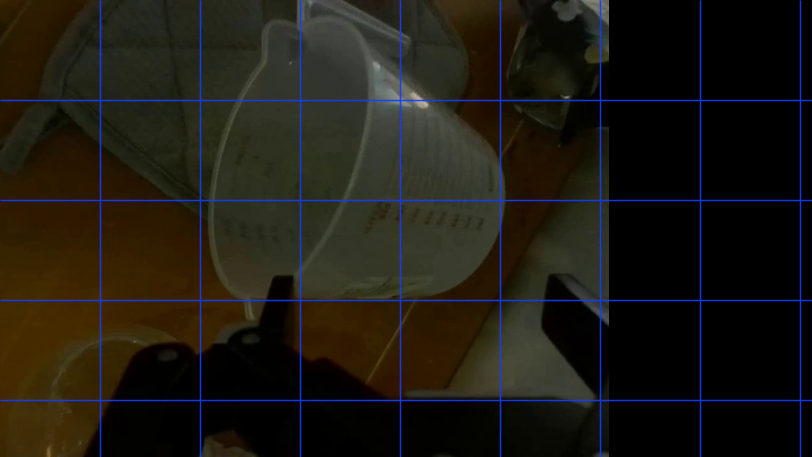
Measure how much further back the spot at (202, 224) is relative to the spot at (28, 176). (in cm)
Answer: 4.1 cm.
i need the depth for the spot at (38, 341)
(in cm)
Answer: 26.1 cm.
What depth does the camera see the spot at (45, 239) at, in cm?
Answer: 25.2 cm.
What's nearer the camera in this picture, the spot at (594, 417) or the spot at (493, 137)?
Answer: The spot at (594, 417).
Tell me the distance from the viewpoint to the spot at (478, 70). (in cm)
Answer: 35.0 cm.
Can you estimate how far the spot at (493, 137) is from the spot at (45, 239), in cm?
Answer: 32.2 cm.
